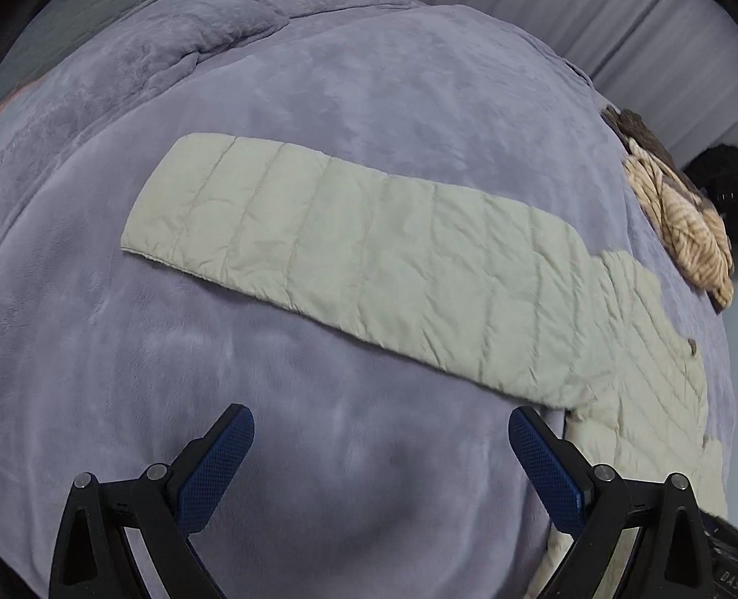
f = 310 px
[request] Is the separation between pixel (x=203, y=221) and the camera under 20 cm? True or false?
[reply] true
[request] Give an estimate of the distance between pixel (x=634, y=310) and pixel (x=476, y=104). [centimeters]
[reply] Roughly 29.7 cm.
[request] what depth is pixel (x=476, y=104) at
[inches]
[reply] Close to 12.0 in.
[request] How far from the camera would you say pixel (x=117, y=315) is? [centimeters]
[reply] 12.7 cm from the camera.
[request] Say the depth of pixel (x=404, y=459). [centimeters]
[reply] Its depth is about 13.9 cm.
